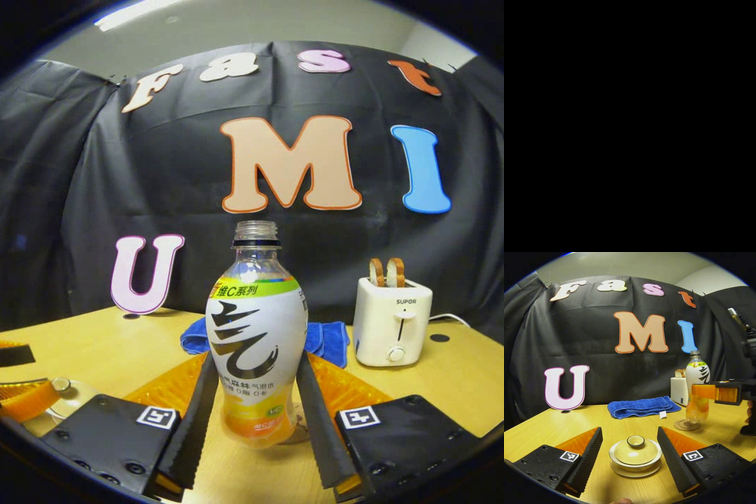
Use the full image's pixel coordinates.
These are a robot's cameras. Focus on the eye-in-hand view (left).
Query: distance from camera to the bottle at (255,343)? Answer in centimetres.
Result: Approximately 9.9 centimetres.
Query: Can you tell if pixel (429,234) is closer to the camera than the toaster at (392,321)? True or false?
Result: False.
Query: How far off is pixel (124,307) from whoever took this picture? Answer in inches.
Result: 25.9 inches.
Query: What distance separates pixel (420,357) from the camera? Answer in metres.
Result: Roughly 0.309 metres from the viewpoint.
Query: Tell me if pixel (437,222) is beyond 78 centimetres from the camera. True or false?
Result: False.
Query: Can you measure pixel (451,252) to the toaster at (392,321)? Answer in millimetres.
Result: Straight line: 355 millimetres.
